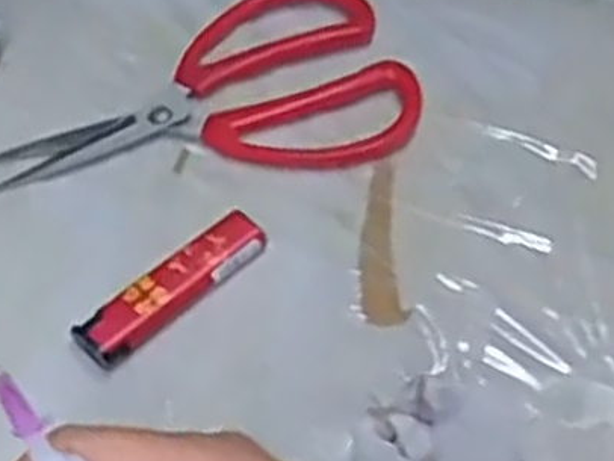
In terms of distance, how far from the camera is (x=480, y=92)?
47.9 centimetres

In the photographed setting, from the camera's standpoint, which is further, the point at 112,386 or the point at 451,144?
the point at 451,144

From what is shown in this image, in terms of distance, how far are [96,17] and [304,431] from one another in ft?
0.718

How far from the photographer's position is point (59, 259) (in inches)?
16.75

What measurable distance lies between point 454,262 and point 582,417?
0.074 meters

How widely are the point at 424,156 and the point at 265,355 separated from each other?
0.109 m

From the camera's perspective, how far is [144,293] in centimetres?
40.4

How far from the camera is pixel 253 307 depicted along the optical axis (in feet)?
1.346

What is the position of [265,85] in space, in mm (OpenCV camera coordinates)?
(-17, -59, 474)

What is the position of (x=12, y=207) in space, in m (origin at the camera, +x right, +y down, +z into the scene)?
(-0.111, -0.008, 0.441)

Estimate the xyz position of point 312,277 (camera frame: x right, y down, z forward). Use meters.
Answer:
(0.002, 0.017, 0.421)

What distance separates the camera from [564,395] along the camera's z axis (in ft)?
1.288

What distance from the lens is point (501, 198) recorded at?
1.464ft

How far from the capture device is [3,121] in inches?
18.45

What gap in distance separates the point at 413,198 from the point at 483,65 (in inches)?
3.25

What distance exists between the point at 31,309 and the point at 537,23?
0.828ft

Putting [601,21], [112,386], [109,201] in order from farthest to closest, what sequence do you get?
[601,21]
[109,201]
[112,386]

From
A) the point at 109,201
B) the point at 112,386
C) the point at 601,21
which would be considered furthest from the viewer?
the point at 601,21

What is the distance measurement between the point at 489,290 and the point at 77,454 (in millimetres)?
178

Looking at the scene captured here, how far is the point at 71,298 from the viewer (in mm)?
413

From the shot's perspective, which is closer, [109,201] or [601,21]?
[109,201]

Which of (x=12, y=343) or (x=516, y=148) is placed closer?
(x=12, y=343)

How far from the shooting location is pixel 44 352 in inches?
15.84
